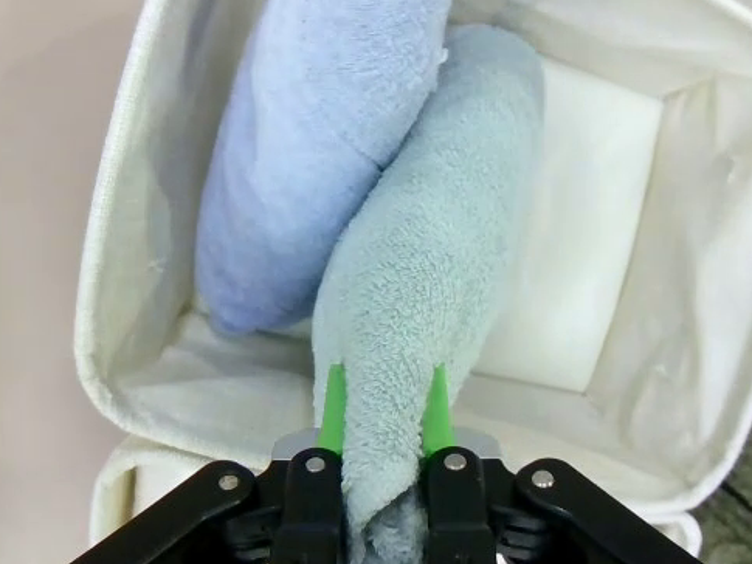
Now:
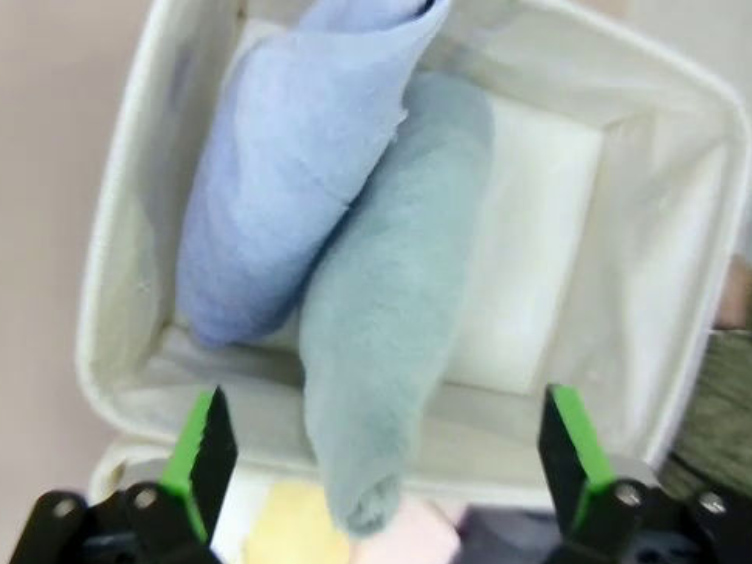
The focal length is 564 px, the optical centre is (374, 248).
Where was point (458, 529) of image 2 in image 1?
hidden
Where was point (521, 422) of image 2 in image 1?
[581, 423]
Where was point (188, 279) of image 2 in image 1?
[209, 262]
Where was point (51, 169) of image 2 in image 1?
[64, 146]
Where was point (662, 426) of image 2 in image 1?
[738, 425]
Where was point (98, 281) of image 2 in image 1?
[99, 256]
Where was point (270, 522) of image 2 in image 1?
hidden
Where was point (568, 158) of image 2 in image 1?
[625, 132]
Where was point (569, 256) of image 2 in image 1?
[628, 239]
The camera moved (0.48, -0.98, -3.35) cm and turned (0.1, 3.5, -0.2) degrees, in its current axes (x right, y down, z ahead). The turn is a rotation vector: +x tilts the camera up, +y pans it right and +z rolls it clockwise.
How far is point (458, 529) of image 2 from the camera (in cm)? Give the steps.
Match in image 1: hidden, so can't triangulate
Estimated depth ≈ 30.4 cm
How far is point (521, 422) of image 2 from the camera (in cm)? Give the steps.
Match in image 1: (581, 423)
Lens distortion: too large to triangulate
Estimated depth ≈ 33.2 cm
